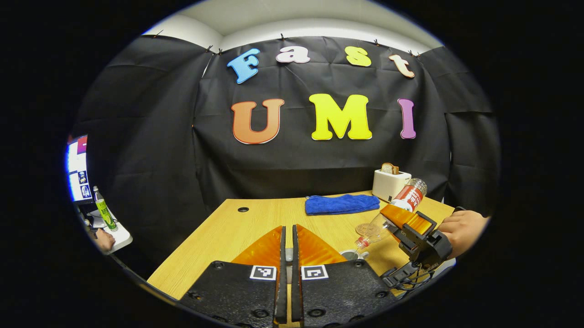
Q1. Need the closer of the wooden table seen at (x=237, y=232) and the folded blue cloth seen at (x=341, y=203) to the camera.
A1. It's the wooden table.

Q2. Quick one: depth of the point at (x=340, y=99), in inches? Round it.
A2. About 28 in from the camera.

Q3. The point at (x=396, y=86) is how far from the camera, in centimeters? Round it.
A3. Estimated at 65 cm.

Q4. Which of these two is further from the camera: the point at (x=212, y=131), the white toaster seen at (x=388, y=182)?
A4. Farther: the point at (x=212, y=131)

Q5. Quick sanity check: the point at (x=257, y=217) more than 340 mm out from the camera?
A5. yep

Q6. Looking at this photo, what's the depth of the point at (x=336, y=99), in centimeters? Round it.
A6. Around 70 cm.

